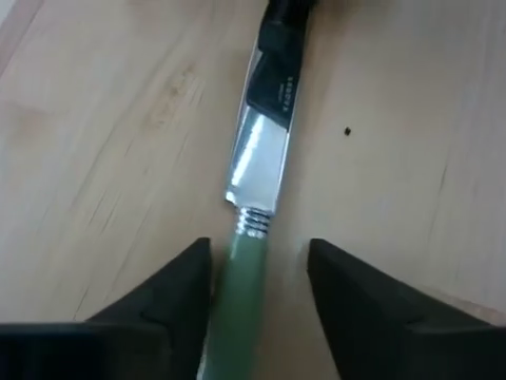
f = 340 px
sideways offset the green handle at x=238, y=305 vs gripper My estimate is 0.008m left.
Estimate the vertical offset, in the end effector's frame, from the end-effector axis to the green handle at x=238, y=305. Go 0.003m down.
What is the current distance between the fingertips and the green-handled knife at x=273, y=77? It's 0.054m.
